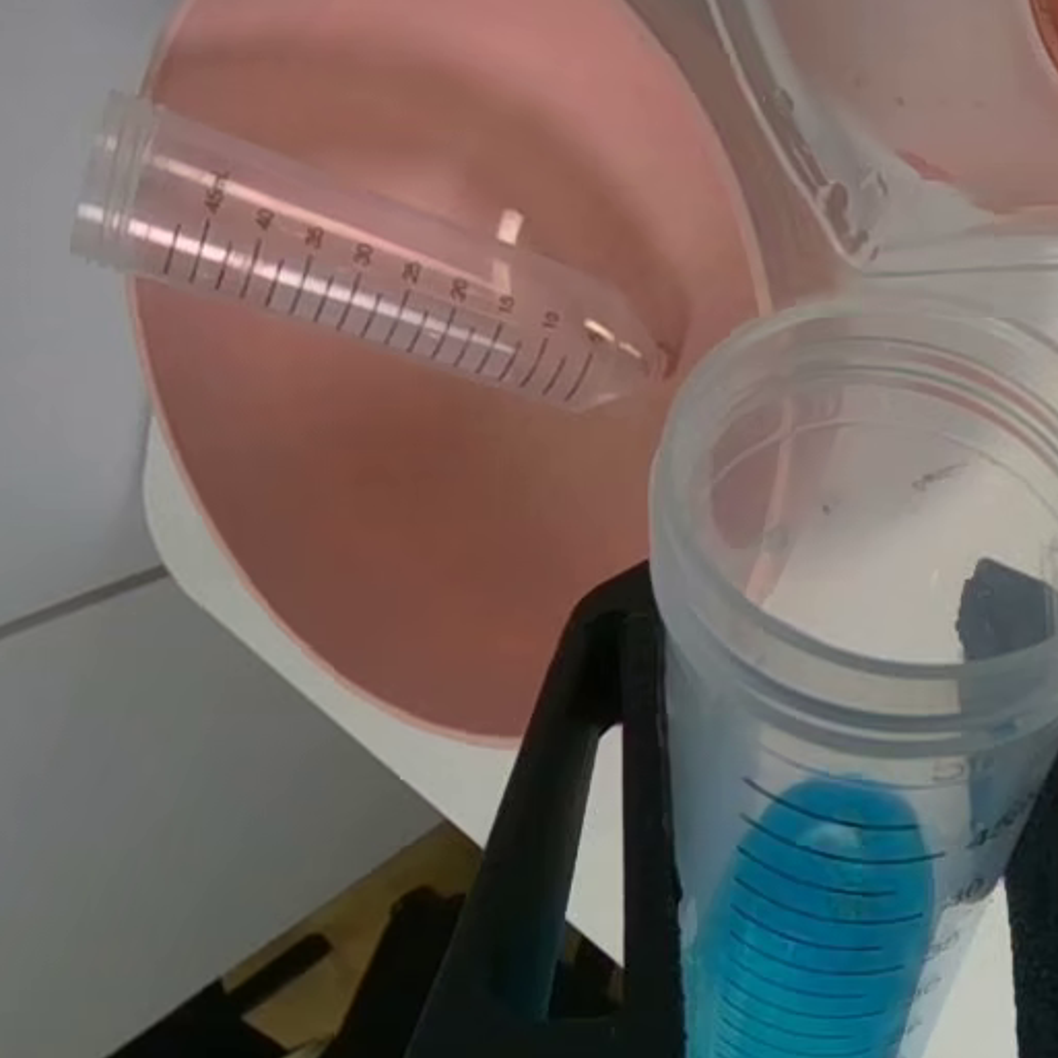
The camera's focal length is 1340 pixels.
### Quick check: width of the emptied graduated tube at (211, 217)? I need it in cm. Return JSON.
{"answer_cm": 2.7}

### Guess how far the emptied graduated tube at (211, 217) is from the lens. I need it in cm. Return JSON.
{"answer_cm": 23.4}

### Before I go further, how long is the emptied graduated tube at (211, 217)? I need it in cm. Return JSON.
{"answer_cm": 11.2}

